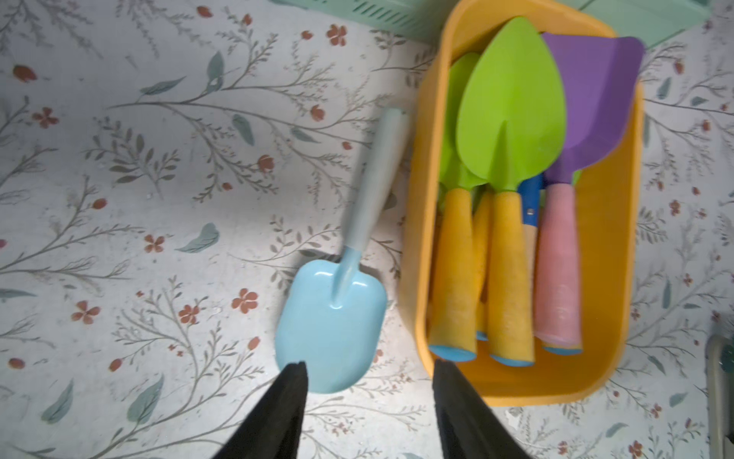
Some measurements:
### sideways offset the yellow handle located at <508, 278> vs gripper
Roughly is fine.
4 in to the right

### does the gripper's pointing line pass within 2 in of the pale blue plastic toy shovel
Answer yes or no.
No

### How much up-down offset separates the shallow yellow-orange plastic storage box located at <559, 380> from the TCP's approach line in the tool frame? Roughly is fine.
3 in down

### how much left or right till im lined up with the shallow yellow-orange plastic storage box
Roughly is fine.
5 in to the right

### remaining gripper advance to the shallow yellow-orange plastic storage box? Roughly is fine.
About 2 in

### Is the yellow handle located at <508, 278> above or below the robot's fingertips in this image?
Above

